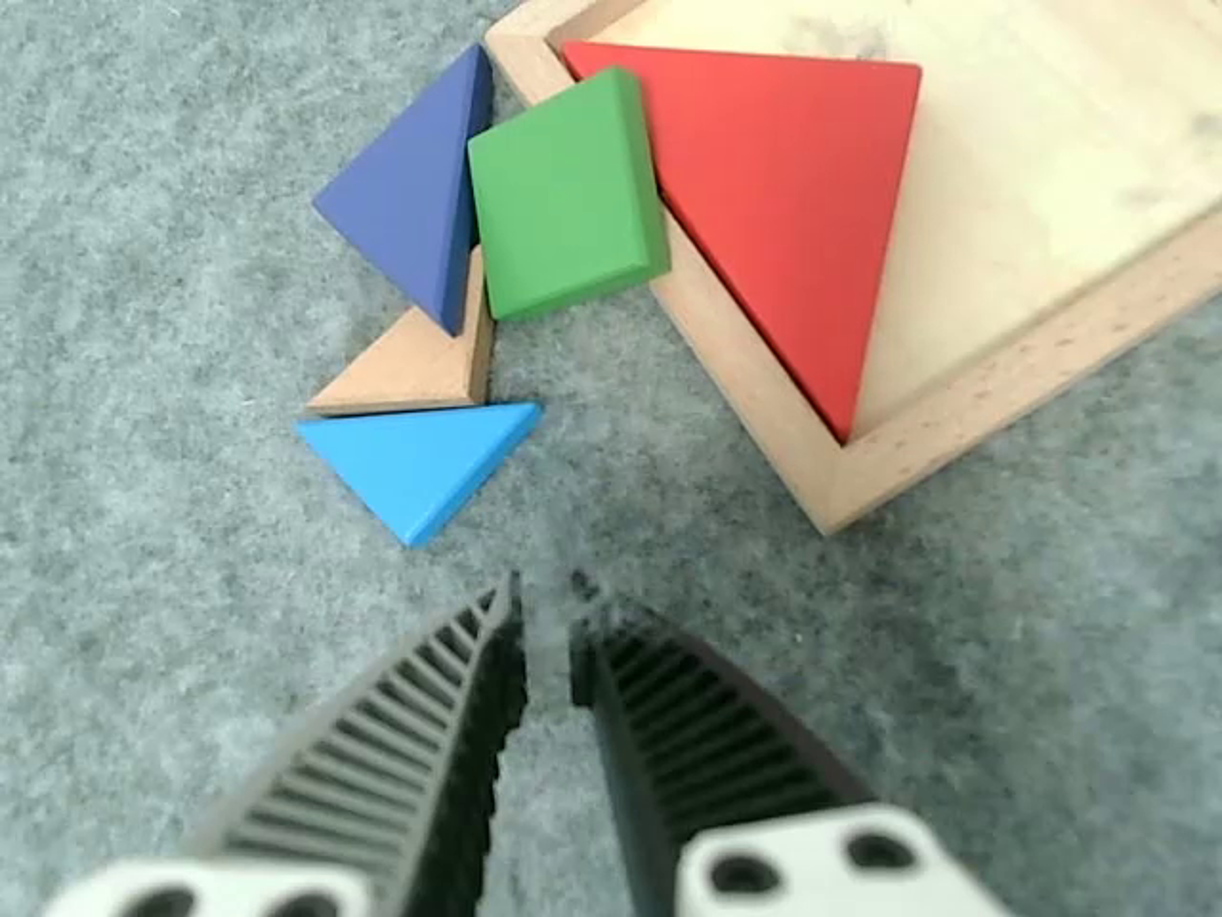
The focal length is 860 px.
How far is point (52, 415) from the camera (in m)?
0.194
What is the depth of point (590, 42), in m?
0.170
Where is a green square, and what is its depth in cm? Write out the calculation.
Position in the image: (568, 193)
Edge pixels: (546, 101), (583, 300)
Span in the image = sqrt((583 - 546)^2 + (300 - 101)^2) = 202 px
True span ≈ 3.7 cm
Distance from the camera = focal length * true span / span in the image = 860 * 3.7 / 202 = 15.8 cm
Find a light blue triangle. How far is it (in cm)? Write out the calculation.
Position in the image: (419, 465)
Edge pixels: (418, 412), (429, 537)
Span in the image = sqrt((429 - 418)^2 + (537 - 412)^2) = 125 px
True span ≈ 2.3 cm
Distance from the camera = focal length * true span / span in the image = 860 * 2.3 / 125 = 15.8 cm
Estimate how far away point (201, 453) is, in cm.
18.3
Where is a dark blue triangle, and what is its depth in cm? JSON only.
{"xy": [411, 193], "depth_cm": 17.1}
